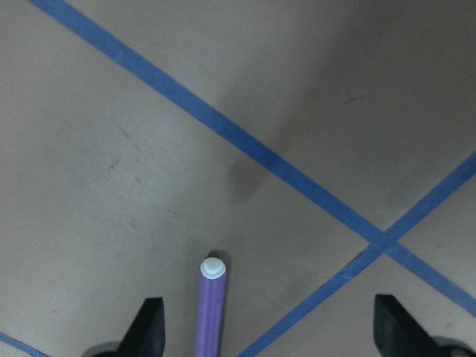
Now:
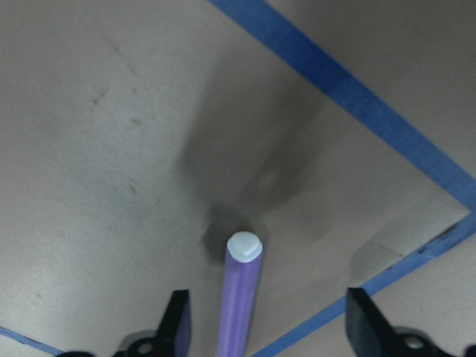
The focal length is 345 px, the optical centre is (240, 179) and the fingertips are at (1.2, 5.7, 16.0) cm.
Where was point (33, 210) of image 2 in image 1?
[60, 241]
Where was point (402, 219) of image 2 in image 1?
[324, 249]
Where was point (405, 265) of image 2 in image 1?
[333, 284]
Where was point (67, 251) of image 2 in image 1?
[80, 273]
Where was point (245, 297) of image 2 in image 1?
[214, 308]
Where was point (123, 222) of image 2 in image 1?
[124, 250]
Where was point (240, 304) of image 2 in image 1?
[211, 314]
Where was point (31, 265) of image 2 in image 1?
[52, 285]
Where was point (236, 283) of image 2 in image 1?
[207, 297]
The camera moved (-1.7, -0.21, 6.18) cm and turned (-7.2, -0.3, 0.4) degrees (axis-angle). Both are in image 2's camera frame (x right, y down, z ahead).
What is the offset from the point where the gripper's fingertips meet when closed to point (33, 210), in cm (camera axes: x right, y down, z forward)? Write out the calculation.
Same point in image 1: (60, 241)
Lens distortion: small
Corrected for the turn = (60, 241) rotated by (7.2, 0.3, -0.4) degrees = (65, 198)
Parallax in x = 65 - 33 = 32 px
Pixels from centre = 65 - 240 = -175 px
Depth = (focal length × move right - pixels from centre × move ahead) / parallax = (345 × (-1.7) - (-175) × 6.18) / 32 = (-586.5 - (-1081.5)) / 32 = 495 / 32 = 15.5 cm
Right of the camera = (x - centre x) × depth / focal length = (33 - 240) × 15.5 / 345 = -9.3 cm
Down from the camera = (y - centre y) × depth / focal length = (210 - 179) × 15.5 / 345 = 1.4 cm
From the fingertips = (right, down, depth) - fingertips = (-9.3, 1.4, 15.5) - (1.2, 5.7, 16.0) = (-10.5, -4.3, -0.5) cm
Would closing now pinch that exact spot? no
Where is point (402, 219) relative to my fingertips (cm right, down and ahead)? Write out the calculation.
Same point in image 1: (324, 249)
Lens distortion: small
Corrected for the turn = (324, 249) rotated by (7.2, 0.3, -0.4) degrees = (325, 204)
Parallax in x = 325 - 402 = -77 px
Pixels from centre = 325 - 240 = 85 px
Depth = (focal length × move right - pixels from centre × move ahead) / parallax = (345 × (-1.7) - 85 × 6.18) / (-77) = (-586.5 - 525.3) / (-77) = -1111.8 / (-77) = 14.4 cm
Right of the camera = (x - centre x) × depth / focal length = (402 - 240) × 14.4 / 345 = 6.8 cm
Down from the camera = (y - centre y) × depth / focal length = (219 - 179) × 14.4 / 345 = 1.7 cm
From the fingertips = (right, down, depth) - fingertips = (6.8, 1.7, 14.4) - (1.2, 5.7, 16.0) = (5.6, -4.0, -1.6) cm
Would closing now pinch that exact spot? no
